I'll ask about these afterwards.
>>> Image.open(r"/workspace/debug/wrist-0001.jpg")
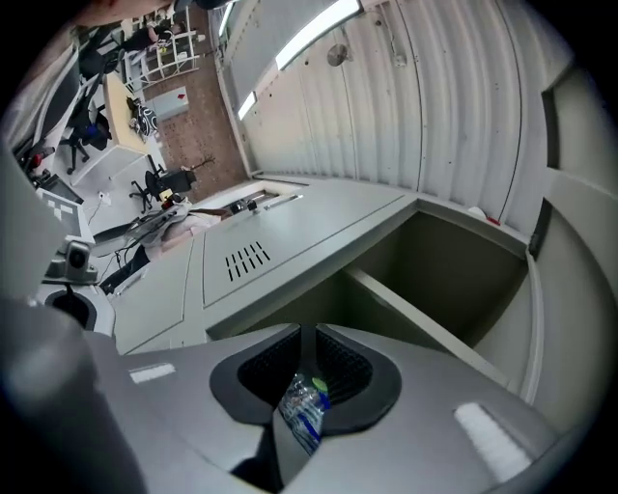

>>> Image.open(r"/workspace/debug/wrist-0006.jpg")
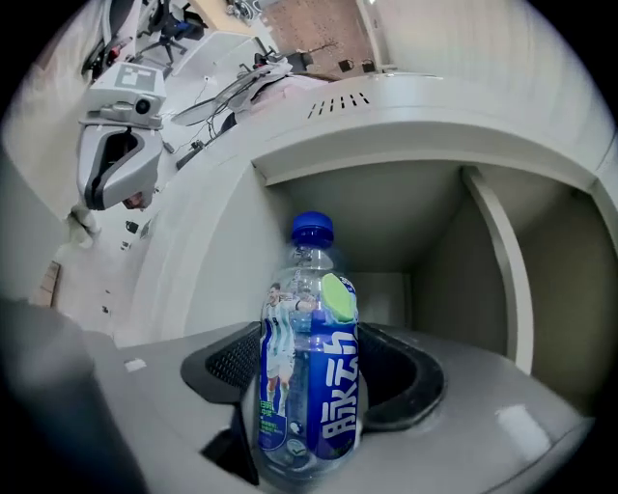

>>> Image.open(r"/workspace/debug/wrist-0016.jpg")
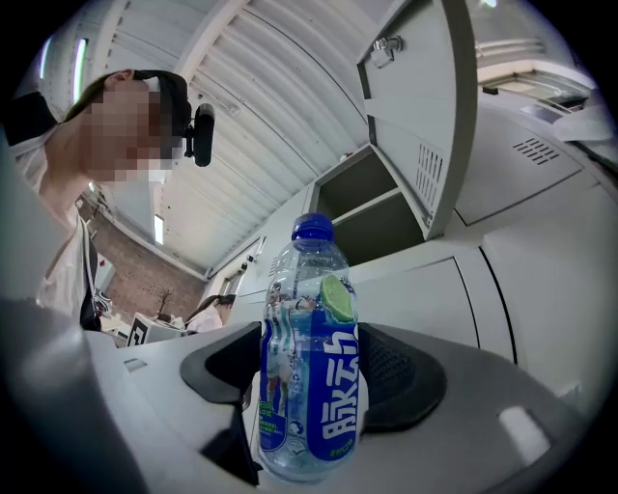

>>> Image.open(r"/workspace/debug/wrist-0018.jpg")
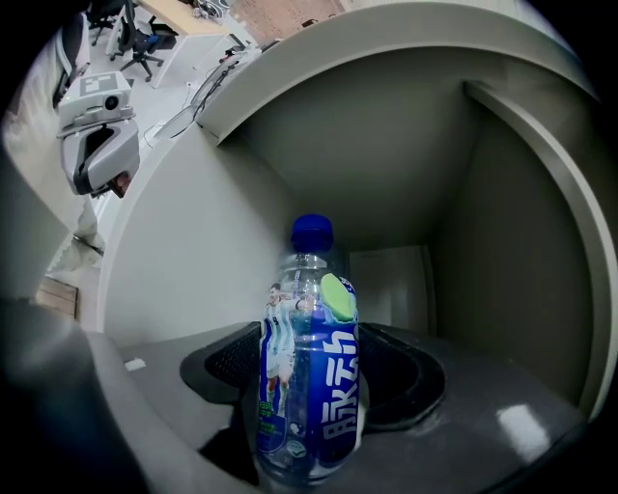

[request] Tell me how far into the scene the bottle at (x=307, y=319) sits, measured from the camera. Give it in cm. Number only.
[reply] 7
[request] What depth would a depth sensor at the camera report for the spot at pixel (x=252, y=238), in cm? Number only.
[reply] 12
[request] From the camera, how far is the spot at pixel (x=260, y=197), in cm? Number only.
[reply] 13
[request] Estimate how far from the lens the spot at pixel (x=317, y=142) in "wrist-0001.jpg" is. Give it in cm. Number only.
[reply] 177
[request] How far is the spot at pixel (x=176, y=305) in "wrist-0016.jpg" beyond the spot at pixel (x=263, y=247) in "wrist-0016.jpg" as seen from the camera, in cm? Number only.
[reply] 249
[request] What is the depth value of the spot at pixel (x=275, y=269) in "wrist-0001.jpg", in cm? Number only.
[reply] 18
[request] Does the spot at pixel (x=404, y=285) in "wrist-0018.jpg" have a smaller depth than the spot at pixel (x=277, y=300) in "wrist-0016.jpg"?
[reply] no
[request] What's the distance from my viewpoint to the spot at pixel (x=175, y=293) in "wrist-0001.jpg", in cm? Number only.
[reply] 17
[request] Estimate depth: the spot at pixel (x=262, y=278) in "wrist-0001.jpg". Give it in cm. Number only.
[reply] 17
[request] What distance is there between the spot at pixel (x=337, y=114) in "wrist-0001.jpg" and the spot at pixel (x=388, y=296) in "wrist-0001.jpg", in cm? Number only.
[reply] 195
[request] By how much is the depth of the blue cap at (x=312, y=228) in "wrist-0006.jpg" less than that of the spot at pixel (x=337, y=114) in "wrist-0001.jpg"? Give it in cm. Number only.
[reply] 116
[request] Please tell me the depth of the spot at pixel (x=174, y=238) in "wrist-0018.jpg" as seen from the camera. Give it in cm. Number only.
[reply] 6
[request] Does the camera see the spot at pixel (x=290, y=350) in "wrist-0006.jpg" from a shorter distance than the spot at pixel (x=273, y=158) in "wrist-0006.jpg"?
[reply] yes
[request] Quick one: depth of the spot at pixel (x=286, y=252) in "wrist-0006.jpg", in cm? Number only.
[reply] 12
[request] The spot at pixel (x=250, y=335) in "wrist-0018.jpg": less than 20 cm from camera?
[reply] yes
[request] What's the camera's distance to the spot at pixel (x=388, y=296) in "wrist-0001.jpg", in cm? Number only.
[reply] 17
